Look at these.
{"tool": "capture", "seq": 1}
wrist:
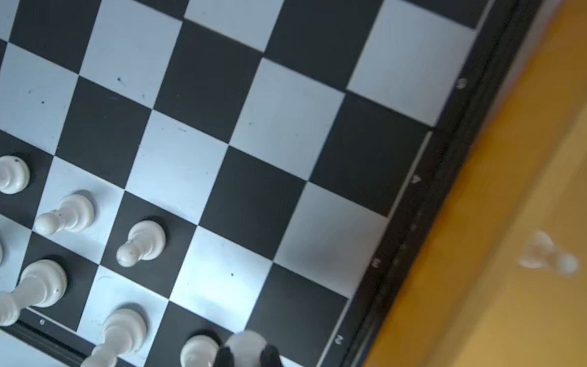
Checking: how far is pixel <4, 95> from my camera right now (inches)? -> About 5.1 in
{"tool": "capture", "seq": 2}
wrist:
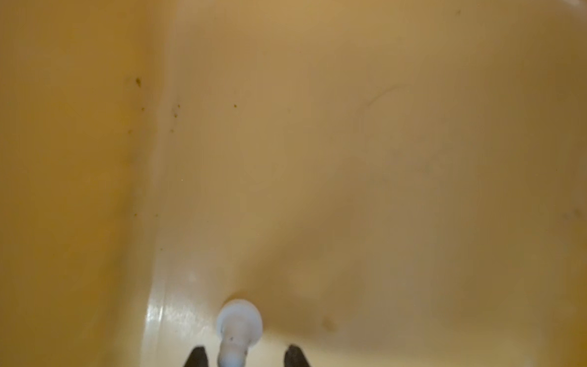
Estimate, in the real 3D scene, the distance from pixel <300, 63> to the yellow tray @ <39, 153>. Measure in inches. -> About 2.9 in
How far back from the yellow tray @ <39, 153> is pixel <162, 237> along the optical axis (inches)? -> About 2.0 in
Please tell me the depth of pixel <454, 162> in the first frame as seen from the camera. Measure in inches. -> About 5.4 in
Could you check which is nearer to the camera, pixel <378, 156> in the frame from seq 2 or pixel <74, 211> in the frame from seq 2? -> Pixel <74, 211> in the frame from seq 2
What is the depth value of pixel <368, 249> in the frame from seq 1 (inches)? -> About 5.6 in
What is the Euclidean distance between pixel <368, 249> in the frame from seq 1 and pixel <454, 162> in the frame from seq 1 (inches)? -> About 1.8 in
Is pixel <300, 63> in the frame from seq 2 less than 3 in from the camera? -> No
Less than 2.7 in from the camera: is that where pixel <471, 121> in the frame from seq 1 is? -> No
